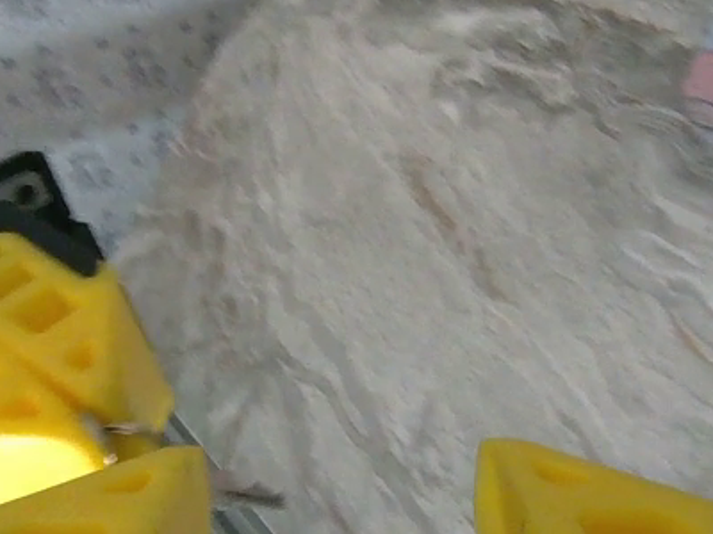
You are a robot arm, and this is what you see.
> Is the surface at (453, 48) in front of the surface at (47, 506), as seen from the camera? Write 1 for yes and 0 for no.
0
> Find the distance between the surface at (47, 506) and the surface at (494, 157).
Estimated: 31.7 centimetres.
> So how far away from us is the surface at (578, 63) in this picture?
34.5 centimetres, roughly.
